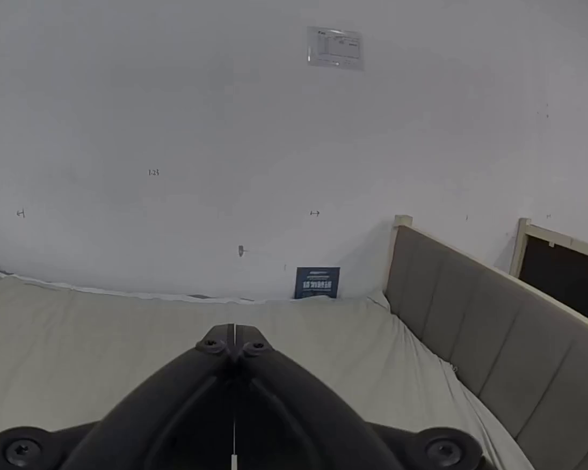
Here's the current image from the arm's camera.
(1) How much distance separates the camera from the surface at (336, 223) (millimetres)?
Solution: Roughly 1187 millimetres.
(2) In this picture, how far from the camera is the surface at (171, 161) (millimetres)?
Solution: I'd say 1015 millimetres.
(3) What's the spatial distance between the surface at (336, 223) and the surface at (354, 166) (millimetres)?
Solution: 227 millimetres
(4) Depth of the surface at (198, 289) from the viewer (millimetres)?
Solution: The depth is 1152 millimetres.
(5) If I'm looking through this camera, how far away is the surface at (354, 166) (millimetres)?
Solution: I'd say 1144 millimetres.
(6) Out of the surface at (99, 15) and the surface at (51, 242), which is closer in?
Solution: Looks like the surface at (99, 15).
